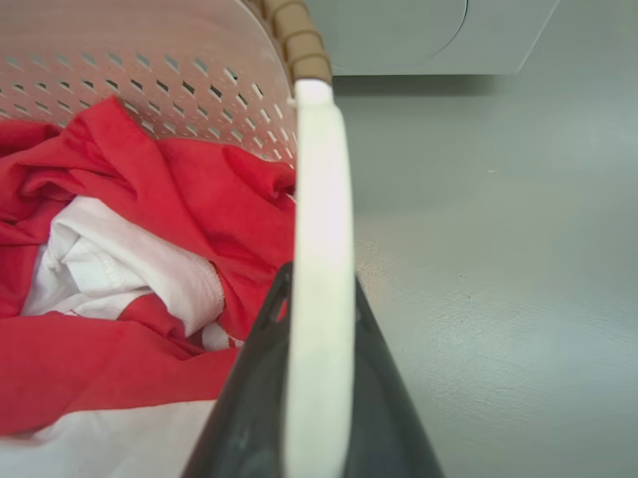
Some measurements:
How far away does the spot at (216, 148) sit from the point where this was shot in centimetres? 17.7 centimeters
How far away does the spot at (159, 180) sit from the point where this was shot in centimetres? 16.8 centimeters
How far away does the spot at (533, 294) sit from the point where this was shot in centimetres? 21.7 centimeters
How far away does the spot at (47, 241) sit from the point where this was shot in centimetres? 18.1 centimeters
